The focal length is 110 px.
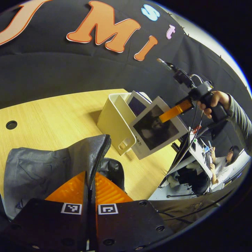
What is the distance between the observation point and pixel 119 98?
0.51 meters

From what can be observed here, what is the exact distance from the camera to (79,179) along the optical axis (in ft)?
0.34

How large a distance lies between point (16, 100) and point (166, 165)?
36.92 inches

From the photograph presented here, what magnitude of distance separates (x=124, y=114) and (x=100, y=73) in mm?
376

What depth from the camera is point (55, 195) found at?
64 millimetres

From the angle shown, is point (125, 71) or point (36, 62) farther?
point (125, 71)

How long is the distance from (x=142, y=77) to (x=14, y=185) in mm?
1306

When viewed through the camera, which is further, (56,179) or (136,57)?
(136,57)

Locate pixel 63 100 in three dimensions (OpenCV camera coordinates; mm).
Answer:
(-352, -179, 560)

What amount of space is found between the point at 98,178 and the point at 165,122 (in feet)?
0.97

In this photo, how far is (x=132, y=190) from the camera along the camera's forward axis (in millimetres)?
402

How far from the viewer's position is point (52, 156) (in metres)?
0.30

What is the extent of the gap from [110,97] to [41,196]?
49.4cm

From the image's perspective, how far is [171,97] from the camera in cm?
137.1

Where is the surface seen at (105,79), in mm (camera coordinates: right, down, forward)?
(-127, -379, 736)

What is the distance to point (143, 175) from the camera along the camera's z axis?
0.49m

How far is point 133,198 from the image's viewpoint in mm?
378

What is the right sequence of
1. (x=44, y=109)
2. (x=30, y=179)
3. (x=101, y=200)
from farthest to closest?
(x=44, y=109) → (x=30, y=179) → (x=101, y=200)

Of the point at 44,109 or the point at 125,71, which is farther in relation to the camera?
the point at 125,71

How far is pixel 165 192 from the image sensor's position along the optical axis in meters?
1.19

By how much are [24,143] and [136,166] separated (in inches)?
19.76

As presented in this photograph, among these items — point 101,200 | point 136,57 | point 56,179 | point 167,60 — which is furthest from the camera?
point 167,60

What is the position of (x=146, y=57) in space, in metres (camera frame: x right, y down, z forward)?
(0.238, -0.643, 0.780)
